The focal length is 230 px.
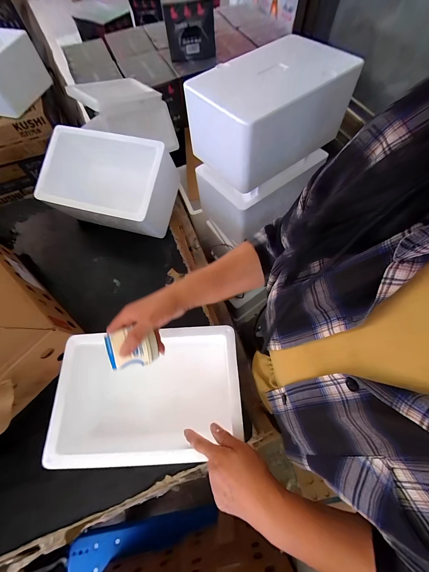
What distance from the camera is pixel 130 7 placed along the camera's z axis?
1.204 meters

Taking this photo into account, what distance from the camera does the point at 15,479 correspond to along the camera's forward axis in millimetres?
516

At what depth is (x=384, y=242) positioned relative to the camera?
0.612 feet

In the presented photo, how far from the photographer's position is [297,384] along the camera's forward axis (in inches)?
10.67

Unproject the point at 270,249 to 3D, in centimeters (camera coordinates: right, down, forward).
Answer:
(9.5, -6.1, 39.4)

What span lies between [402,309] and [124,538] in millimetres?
1311

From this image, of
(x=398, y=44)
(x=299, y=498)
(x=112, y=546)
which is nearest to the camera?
(x=299, y=498)

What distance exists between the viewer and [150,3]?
131.7 centimetres

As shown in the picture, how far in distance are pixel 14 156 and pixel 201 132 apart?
756 mm

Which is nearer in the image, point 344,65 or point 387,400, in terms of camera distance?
point 387,400

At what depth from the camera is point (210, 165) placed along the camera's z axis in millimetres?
589

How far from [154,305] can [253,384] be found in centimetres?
46.3

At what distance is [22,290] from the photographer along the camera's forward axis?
0.540 metres

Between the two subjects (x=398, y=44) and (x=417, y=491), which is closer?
(x=417, y=491)

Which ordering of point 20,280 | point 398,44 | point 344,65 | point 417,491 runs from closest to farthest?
1. point 417,491
2. point 344,65
3. point 20,280
4. point 398,44

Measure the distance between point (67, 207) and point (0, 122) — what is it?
1.402ft

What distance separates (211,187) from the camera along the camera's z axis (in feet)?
2.161

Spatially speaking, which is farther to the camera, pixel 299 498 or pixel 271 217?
pixel 271 217

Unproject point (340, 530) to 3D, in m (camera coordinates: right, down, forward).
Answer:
(0.151, 0.293, 0.280)

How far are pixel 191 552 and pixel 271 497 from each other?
30.48 inches

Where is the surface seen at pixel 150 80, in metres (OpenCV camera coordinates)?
(-0.253, -0.815, 0.927)

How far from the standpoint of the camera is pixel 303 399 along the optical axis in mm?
261

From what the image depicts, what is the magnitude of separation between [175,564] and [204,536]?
12.9 cm
